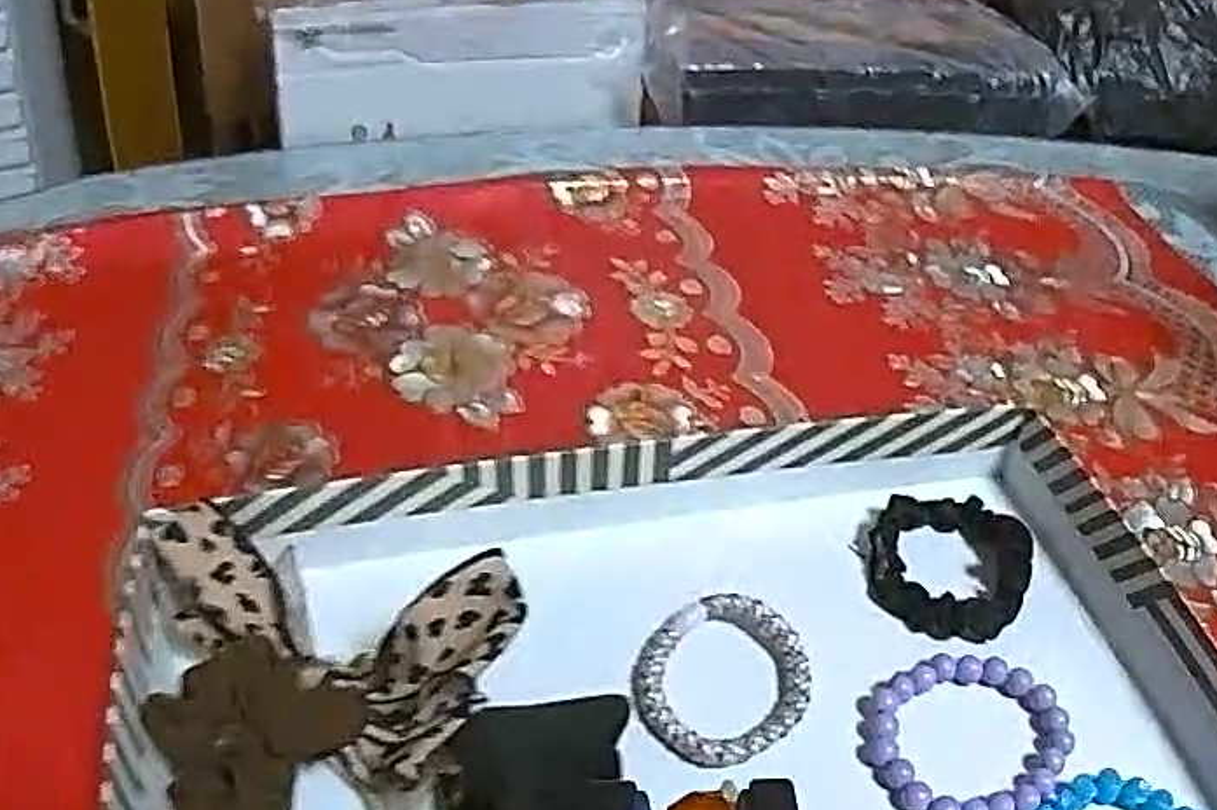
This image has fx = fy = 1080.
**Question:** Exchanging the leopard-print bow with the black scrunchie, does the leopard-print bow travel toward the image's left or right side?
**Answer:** right

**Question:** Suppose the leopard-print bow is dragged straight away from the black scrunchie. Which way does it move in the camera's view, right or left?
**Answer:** left

